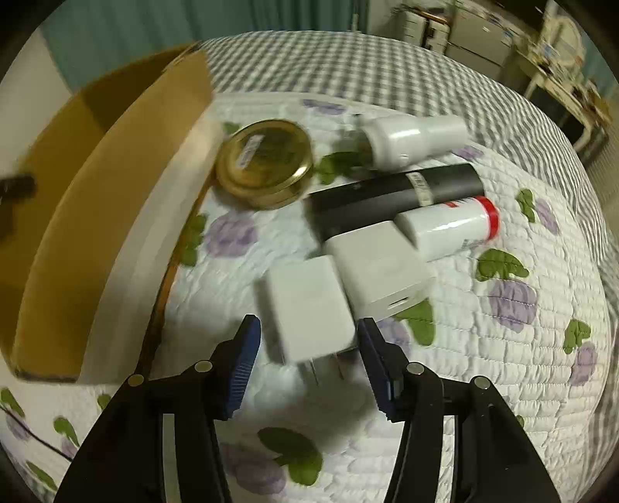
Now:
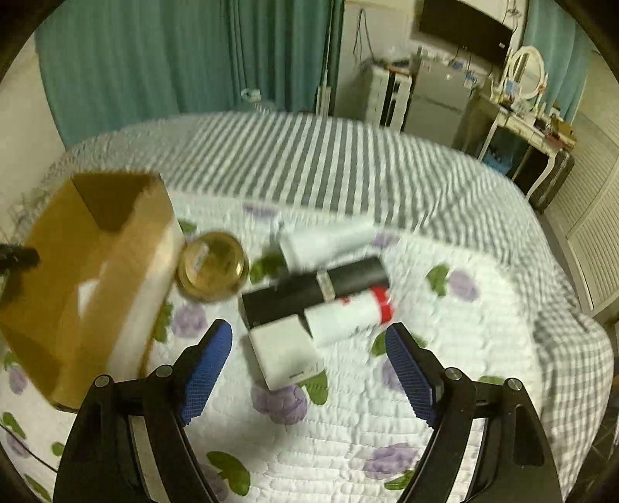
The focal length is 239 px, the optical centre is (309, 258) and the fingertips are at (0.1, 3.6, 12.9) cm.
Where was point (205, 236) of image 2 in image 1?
[256, 126]
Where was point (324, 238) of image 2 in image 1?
[418, 128]
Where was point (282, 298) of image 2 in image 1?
[367, 199]
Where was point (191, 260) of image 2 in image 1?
[236, 154]
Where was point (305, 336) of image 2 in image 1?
[407, 247]
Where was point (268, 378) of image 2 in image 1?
[355, 309]
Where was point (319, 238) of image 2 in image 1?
[413, 127]
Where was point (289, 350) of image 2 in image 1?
[384, 268]
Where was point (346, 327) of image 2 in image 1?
[454, 239]
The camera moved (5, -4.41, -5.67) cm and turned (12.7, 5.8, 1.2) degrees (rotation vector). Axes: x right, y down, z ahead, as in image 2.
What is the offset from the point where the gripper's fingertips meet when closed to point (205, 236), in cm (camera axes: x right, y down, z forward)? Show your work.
In image 1: (256, 126)
Lens distortion: too large to triangulate
Estimated depth ≈ 24.6 cm
Right of the camera ≈ -11.4 cm
Down from the camera ≈ -2.5 cm
Offset = (right, down, depth) - fingertips = (-11.4, -2.5, 24.6) - (0.1, 3.6, 12.9) = (-11.5, -6.1, 11.7) cm
If I closed now, would that point be between the fingertips? no
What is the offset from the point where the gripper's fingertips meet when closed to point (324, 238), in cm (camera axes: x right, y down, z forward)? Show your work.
In image 1: (418, 128)
Lens distortion: too large to triangulate
Estimated depth ≈ 23.2 cm
Right of the camera = (x - centre x) · depth / focal length = (324 - 309) · 23.2 / 239 = 1.5 cm
Down from the camera = (y - centre y) · depth / focal length = (238 - 258) · 23.2 / 239 = -1.9 cm
Offset = (right, down, depth) - fingertips = (1.5, -1.9, 23.2) - (0.1, 3.6, 12.9) = (1.4, -5.5, 10.3) cm
If I closed now, would that point be between the fingertips? no
